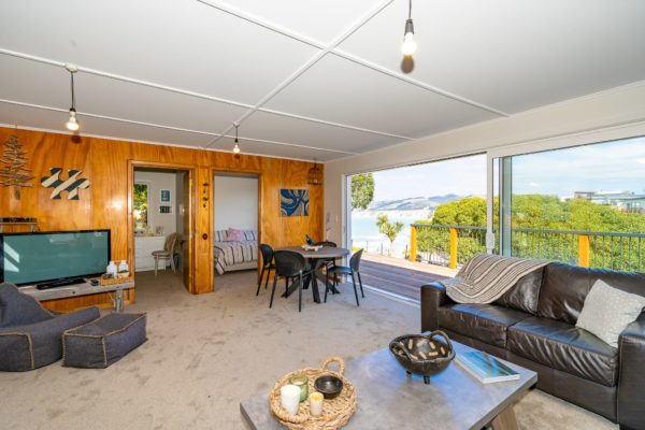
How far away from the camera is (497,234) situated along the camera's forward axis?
3473 mm

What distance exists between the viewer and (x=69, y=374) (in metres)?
2.45

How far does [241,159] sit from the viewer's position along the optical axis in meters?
5.21

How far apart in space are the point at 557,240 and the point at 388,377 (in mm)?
3399

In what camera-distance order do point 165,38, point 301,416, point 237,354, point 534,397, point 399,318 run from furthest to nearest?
point 399,318
point 237,354
point 534,397
point 165,38
point 301,416

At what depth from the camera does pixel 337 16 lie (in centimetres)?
158

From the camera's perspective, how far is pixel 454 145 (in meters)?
3.81

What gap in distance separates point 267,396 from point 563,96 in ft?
10.9

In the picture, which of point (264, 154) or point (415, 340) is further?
point (264, 154)

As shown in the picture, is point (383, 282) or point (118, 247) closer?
point (118, 247)

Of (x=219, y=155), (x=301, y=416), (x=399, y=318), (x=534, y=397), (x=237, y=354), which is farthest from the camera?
(x=219, y=155)

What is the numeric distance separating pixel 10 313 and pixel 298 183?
166 inches

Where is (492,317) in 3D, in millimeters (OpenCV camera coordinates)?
(1398, 842, 2490)

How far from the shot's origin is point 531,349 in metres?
2.16

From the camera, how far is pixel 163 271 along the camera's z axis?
6766 mm

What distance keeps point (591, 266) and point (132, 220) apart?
5.98 metres

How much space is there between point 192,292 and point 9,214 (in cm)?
241

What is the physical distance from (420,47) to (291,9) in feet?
2.78

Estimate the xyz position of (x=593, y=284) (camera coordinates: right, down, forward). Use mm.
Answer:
(2125, 543, 2377)

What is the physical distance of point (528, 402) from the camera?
2094 millimetres

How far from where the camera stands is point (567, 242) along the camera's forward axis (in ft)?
12.3

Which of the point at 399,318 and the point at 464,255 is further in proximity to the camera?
the point at 464,255

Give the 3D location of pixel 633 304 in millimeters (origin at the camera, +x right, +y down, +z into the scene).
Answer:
(2088, 602, 2037)
